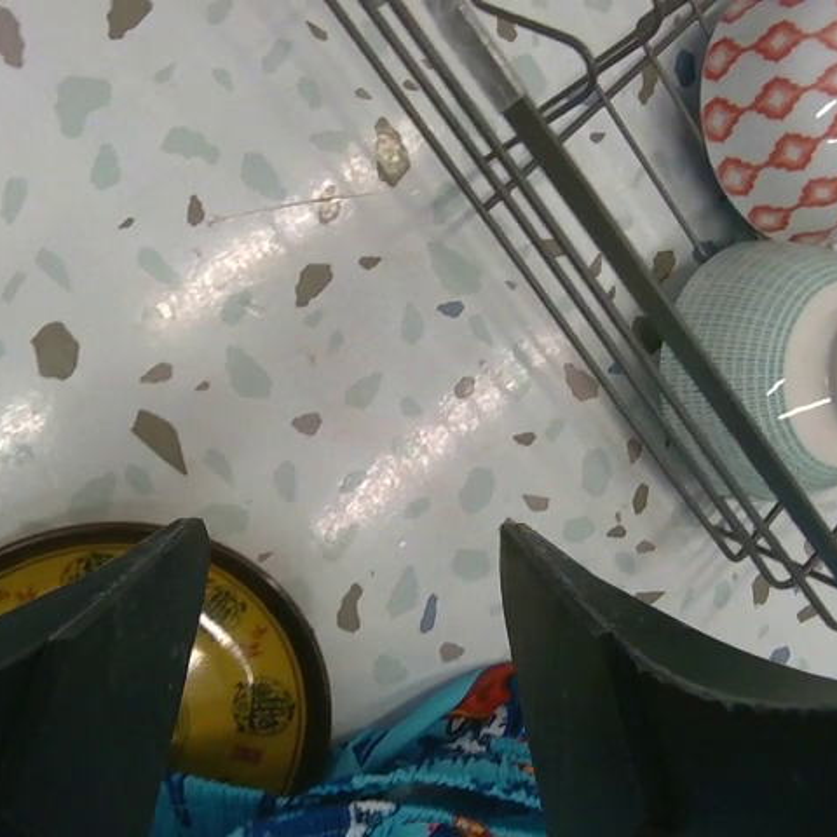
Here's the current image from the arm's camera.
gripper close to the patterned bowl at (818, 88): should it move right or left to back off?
left
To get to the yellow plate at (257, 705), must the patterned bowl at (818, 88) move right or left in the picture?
left
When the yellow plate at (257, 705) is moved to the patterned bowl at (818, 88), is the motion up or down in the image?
up
